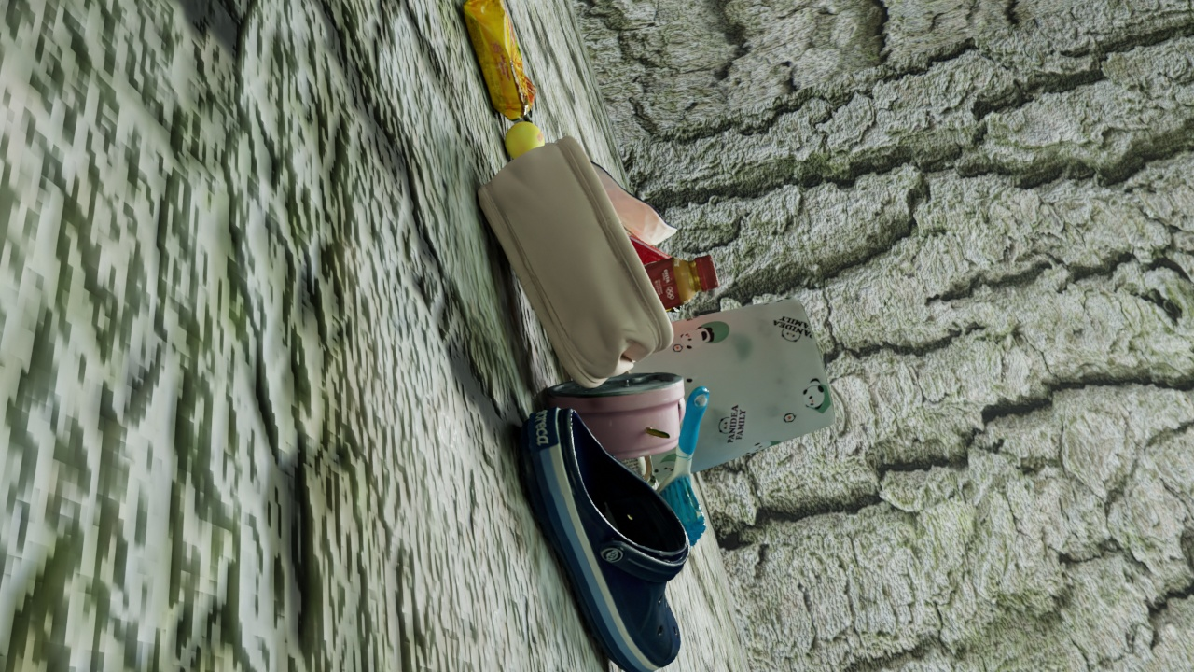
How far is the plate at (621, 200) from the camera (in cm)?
116.6
